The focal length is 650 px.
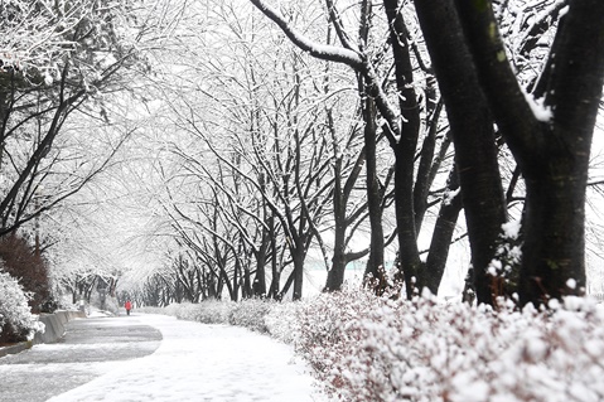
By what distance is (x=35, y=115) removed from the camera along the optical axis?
17685mm

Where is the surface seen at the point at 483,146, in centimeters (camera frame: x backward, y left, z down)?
(-437, -121, -36)

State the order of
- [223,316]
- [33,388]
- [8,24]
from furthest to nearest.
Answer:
[223,316]
[8,24]
[33,388]

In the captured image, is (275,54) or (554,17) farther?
(275,54)

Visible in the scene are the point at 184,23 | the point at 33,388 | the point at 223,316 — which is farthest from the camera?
the point at 223,316

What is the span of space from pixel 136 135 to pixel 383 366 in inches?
829

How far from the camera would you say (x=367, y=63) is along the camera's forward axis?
7718 mm

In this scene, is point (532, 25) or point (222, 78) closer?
point (532, 25)

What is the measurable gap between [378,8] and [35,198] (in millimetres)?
20180

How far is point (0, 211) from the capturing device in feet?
56.2

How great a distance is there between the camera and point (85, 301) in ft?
218

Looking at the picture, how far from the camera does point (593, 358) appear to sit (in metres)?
1.76

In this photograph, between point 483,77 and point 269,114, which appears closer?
point 483,77

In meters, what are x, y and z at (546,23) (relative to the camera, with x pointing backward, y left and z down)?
(-8.06, -3.00, -2.18)

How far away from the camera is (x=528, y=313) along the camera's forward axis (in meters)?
2.66

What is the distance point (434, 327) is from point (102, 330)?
83.4ft

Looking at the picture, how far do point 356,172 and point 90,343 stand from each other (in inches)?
354

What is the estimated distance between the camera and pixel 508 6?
7647 millimetres

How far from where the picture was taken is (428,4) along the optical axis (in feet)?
14.6

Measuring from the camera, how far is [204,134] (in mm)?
23203

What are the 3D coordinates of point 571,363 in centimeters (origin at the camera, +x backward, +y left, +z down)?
(-182, -75, 45)

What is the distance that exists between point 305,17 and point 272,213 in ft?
25.4

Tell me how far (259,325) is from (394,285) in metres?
13.0
